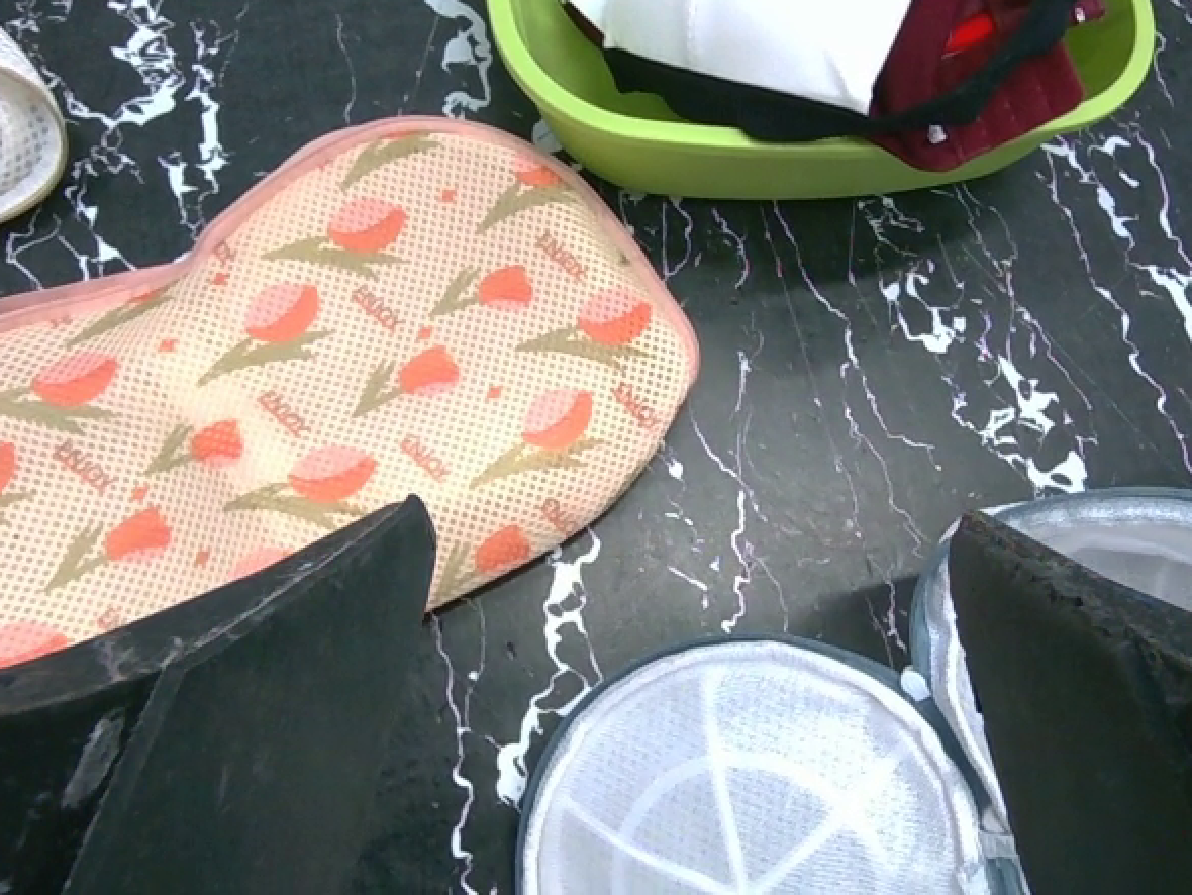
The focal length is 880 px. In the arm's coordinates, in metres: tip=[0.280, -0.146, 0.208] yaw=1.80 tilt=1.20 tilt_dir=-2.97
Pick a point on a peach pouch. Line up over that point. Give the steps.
Peach pouch: at (413, 334)
Going straight down, the gripper lands at: (619, 627)
Offset right in the picture ≈ -0.083 m
Offset up in the picture ≈ 0.106 m
Picture right, in the arm's axes = (cos(yaw), sin(yaw)) = (cos(1.80), sin(1.80)) = (-0.227, 0.974)
Picture up, in the arm's axes = (-sin(yaw), cos(yaw)) = (-0.974, -0.227)
Move = offset right × picture right + offset up × picture up = -0.083 × (-0.227, 0.974) + 0.106 × (-0.974, -0.227) = (-0.084, -0.105) m
New position = tip + move = (0.280, -0.146) + (-0.084, -0.105) = (0.196, -0.251) m
Length of the move = √((-0.084)² + (-0.105)²) = 0.134 m
Already lined up (within 0.02 m)? 0.134 ≥ 0.02, so no
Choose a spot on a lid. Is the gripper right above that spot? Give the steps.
Lid: at (746, 772)
Going straight down, the gripper lands at: (619, 627)
Offset right in the picture ≈ 0.039 m
Offset up in the picture ≈ -0.049 m
Picture right, in the arm's axes = (cos(yaw), sin(yaw)) = (cos(1.80), sin(1.80)) = (-0.227, 0.974)
Picture up, in the arm's axes = (-sin(yaw), cos(yaw)) = (-0.974, -0.227)
Move = offset right × picture right + offset up × picture up = 0.039 × (-0.227, 0.974) + (-0.049) × (-0.974, -0.227) = (0.039, 0.049) m
New position = tip + move = (0.280, -0.146) + (0.039, 0.049) = (0.319, -0.097) m
Length of the move = √(0.039² + 0.049²) = 0.063 m
Lined up (within 0.02 m)? 0.063 ≥ 0.02, so no
